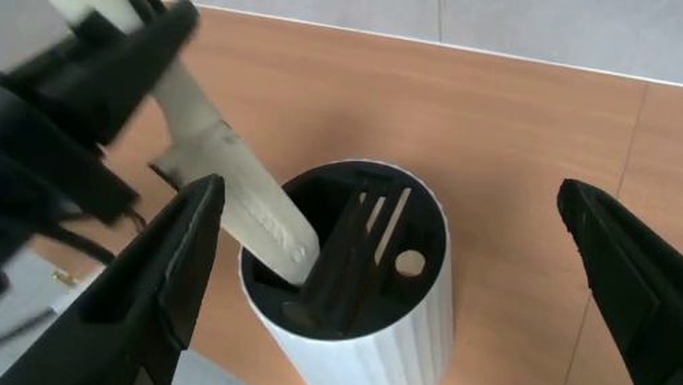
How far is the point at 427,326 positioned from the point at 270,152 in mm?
446

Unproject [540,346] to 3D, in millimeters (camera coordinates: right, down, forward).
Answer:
(200, 154, 434)

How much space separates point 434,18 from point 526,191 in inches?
13.14

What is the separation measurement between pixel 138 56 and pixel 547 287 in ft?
1.45

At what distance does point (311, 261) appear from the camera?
313 millimetres

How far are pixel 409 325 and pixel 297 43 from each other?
2.257ft

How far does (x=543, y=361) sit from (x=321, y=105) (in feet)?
1.66

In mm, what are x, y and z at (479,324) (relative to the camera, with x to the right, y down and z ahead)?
(145, 139, 460)

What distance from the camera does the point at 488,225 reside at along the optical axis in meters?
0.53

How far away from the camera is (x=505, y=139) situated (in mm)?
612

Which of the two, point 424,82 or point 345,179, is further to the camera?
point 424,82

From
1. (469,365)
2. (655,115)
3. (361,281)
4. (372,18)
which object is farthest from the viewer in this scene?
(372,18)

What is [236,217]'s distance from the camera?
10.75 inches

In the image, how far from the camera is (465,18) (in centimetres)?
68.2

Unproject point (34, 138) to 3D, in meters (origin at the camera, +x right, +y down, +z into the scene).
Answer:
(-0.118, -0.021, 0.176)

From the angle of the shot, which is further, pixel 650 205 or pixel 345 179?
pixel 650 205

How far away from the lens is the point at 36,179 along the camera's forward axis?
0.18 meters

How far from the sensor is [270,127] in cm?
73.9

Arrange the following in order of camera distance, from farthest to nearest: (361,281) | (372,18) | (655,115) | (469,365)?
(372,18) > (655,115) > (469,365) > (361,281)

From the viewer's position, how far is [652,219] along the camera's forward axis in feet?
1.63

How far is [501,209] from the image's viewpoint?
54.2cm

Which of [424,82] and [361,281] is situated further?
[424,82]

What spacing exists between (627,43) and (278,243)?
0.57 metres
